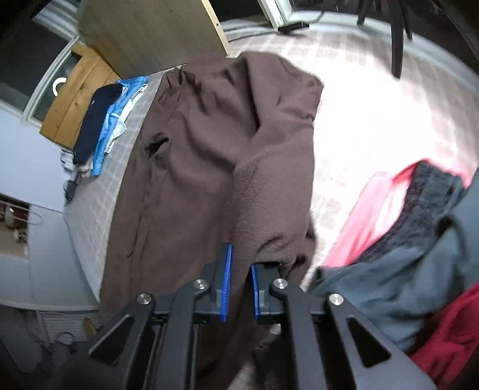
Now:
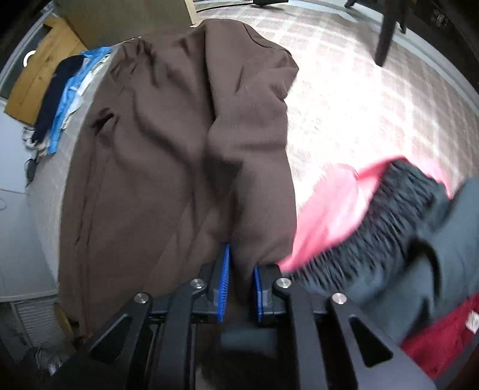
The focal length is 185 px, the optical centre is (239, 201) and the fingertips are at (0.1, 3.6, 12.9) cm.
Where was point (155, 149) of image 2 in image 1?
[212, 168]
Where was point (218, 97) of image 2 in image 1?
[265, 120]
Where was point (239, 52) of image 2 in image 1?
[276, 80]
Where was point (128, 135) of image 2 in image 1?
[184, 156]
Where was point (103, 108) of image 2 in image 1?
[156, 132]
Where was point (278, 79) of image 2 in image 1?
[308, 102]
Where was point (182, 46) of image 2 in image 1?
[226, 76]
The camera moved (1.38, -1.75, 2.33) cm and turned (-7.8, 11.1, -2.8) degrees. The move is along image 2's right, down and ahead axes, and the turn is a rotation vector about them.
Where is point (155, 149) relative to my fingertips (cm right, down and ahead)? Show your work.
Match in image 1: (212, 168)
Lens distortion: too large to triangulate
Estimated depth ≈ 16.4 cm
Right of the camera ≈ -8.3 cm
Down from the camera ≈ -5.1 cm
Offset = (right, down, depth) - fingertips = (-8.3, -5.1, 16.4) - (0.1, 3.6, 12.9) = (-8.4, -8.7, 3.5) cm
Would the fingertips close on that exact spot? no
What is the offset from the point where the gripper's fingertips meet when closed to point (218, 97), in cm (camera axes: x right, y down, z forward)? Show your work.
Match in image 1: (265, 120)
Lens distortion: too large to triangulate
Estimated depth ≈ 14.3 cm
Right of the camera ≈ -1.9 cm
Down from the camera ≈ -9.1 cm
Offset = (right, down, depth) - fingertips = (-1.9, -9.1, 14.3) - (0.1, 3.6, 12.9) = (-2.0, -12.7, 1.4) cm
Would the fingertips close on that exact spot? no
